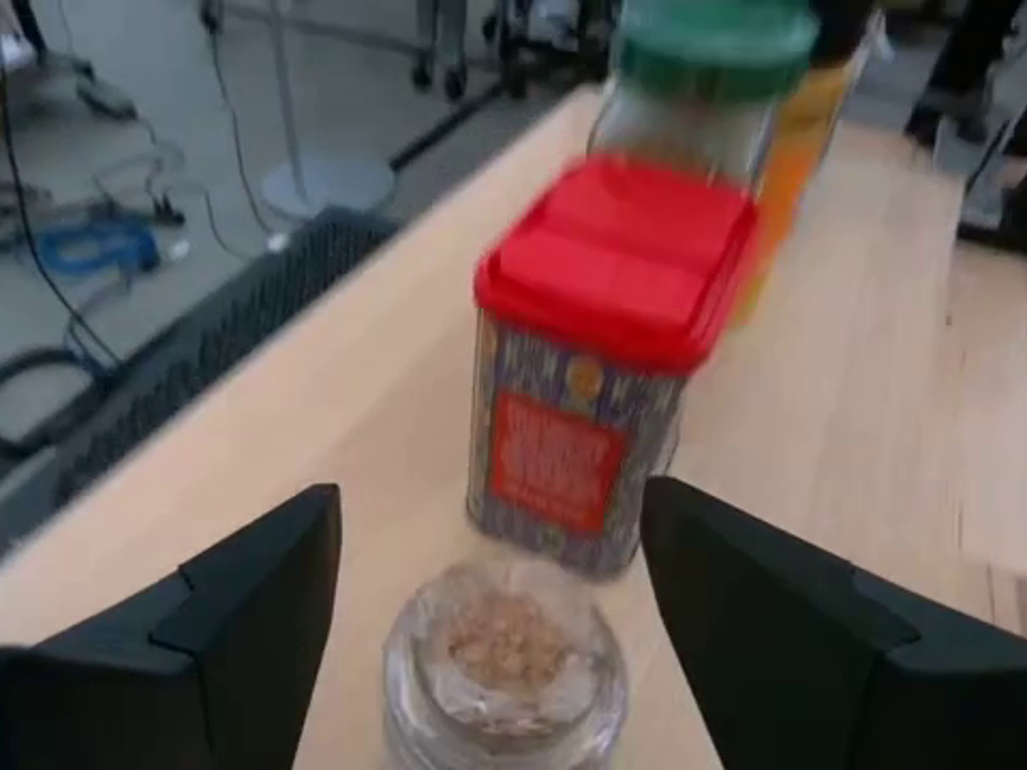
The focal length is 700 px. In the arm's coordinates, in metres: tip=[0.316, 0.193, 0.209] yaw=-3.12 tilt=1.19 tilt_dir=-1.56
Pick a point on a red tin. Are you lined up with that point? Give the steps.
Red tin: at (602, 364)
Spot straight below the gripper: (491, 622)
Offset right in the image ≈ 0.022 m
Offset up in the image ≈ 0.037 m
Image right, in the arm's axes = (cos(yaw), sin(yaw)) = (cos(-3.12), sin(-3.12)) = (-1.000, -0.022)
Image up, in the arm's axes = (-sin(yaw), cos(yaw)) = (0.022, -1.000)
Move = offset right × image right + offset up × image up = 0.022 × (-1.000, -0.022) + 0.037 × (0.022, -1.000) = (-0.021, -0.037) m
New position = tip + move = (0.316, 0.193) + (-0.021, -0.037) = (0.295, 0.156) m
Distance to move = √((-0.021)² + (-0.037)²) = 0.043 m
Lined up (within 0.02 m)? 0.043 ≥ 0.02, so no
